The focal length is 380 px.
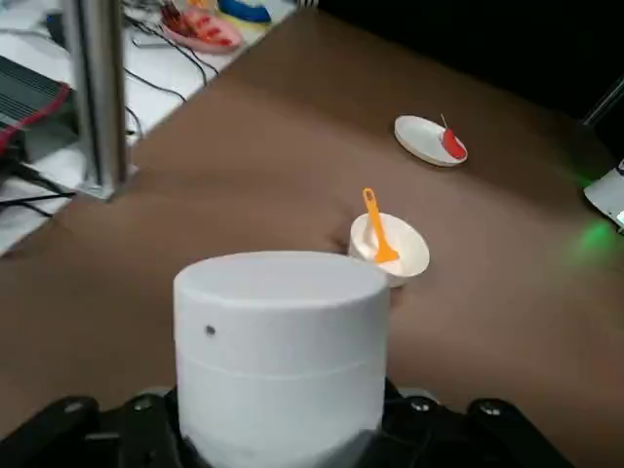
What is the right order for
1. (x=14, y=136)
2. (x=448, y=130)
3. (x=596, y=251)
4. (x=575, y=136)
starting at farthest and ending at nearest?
(x=575, y=136), (x=448, y=130), (x=596, y=251), (x=14, y=136)

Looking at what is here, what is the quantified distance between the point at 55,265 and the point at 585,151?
1.439m

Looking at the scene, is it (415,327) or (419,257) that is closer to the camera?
(415,327)

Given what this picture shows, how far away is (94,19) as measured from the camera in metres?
0.355

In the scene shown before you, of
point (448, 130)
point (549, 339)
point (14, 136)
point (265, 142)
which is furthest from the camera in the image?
point (448, 130)

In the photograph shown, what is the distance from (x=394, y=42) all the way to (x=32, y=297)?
4.632 ft

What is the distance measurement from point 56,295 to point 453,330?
0.484 m

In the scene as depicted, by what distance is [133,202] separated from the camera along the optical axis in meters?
0.505

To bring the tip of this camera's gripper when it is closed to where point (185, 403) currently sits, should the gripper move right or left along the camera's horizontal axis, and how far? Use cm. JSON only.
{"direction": "left", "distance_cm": 2.4}

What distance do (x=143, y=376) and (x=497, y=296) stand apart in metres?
0.513

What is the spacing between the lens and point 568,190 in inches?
37.76

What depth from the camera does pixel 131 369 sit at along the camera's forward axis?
36.3 cm

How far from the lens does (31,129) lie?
1.543 ft

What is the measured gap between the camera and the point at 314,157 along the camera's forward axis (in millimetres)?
709

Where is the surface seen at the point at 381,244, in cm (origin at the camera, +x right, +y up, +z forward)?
(9.9, -0.7, 55.1)

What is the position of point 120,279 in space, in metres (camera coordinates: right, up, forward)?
(-0.217, -0.045, 0.423)

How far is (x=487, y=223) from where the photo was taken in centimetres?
73.3

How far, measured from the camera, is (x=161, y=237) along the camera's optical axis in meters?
0.479

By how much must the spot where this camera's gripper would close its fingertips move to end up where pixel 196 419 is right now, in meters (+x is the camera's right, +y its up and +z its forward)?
(-0.020, 0.007, -0.066)

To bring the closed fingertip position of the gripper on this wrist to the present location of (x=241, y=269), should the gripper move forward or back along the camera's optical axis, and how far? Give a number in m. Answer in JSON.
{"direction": "back", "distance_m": 0.048}

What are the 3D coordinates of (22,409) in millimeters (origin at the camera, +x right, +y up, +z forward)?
(-244, -143, 315)

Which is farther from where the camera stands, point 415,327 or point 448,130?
point 448,130

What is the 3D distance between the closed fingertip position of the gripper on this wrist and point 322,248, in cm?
39.9

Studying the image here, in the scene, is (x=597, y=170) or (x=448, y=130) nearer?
(x=448, y=130)

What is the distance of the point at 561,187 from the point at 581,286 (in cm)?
37.6

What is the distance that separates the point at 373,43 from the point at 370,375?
1428mm

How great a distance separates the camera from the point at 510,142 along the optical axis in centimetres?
106.4
